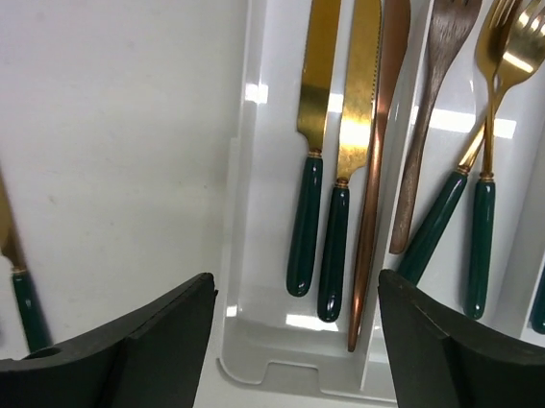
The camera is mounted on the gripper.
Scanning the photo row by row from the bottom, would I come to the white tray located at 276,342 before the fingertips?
yes
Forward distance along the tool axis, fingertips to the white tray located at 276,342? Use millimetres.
19
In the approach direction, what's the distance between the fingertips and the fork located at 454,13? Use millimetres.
125
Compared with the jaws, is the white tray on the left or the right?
left
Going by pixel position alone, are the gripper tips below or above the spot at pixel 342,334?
above
